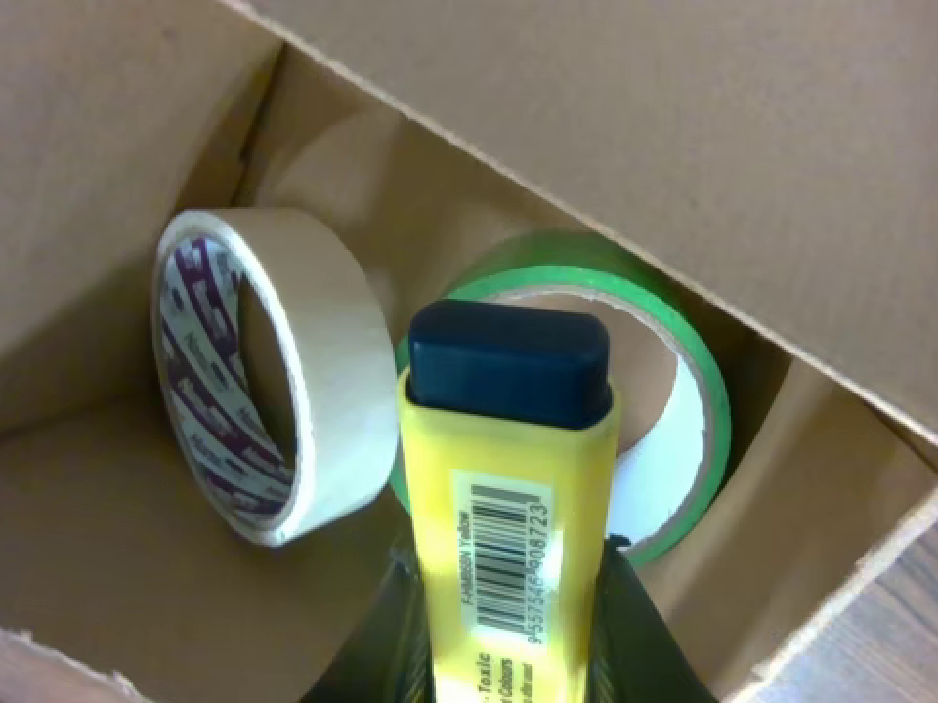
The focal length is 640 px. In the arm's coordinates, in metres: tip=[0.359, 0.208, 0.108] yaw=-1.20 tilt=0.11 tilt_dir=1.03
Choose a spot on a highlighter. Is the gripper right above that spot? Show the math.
Highlighter: at (509, 403)
Going straight down, the gripper lands at: (512, 582)
Error right in the image ≈ 0.001 m
Error up in the image ≈ 0.036 m
Image right, in the arm's axes = (cos(yaw), sin(yaw)) = (cos(-1.20), sin(-1.20)) = (0.362, -0.932)
Image up, in the arm's axes = (-sin(yaw), cos(yaw)) = (0.932, 0.362)
Move = error right · image right + error up · image up = 0.001 · (0.362, -0.932) + 0.036 · (0.932, 0.362) = (0.034, 0.012) m
New position = tip + move = (0.359, 0.208) + (0.034, 0.012) = (0.393, 0.220) m
Distance to move = √(0.034² + 0.012²) = 0.036 m
Lined up (within 0.02 m)? 0.036 ≥ 0.02, so no
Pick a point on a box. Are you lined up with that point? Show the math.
Box: at (821, 172)
Going straight down, the gripper lands at: (512, 582)
Error right in the image ≈ 0.049 m
Error up in the image ≈ 0.057 m
Image right, in the arm's axes = (cos(yaw), sin(yaw)) = (cos(-1.20), sin(-1.20)) = (0.362, -0.932)
Image up, in the arm's axes = (-sin(yaw), cos(yaw)) = (0.932, 0.362)
Move = error right · image right + error up · image up = 0.049 · (0.362, -0.932) + 0.057 · (0.932, 0.362) = (0.071, -0.025) m
New position = tip + move = (0.359, 0.208) + (0.071, -0.025) = (0.430, 0.183) m
Distance to move = √(0.071² + (-0.025)²) = 0.075 m
Lined up (within 0.02 m)? 0.075 ≥ 0.02, so no
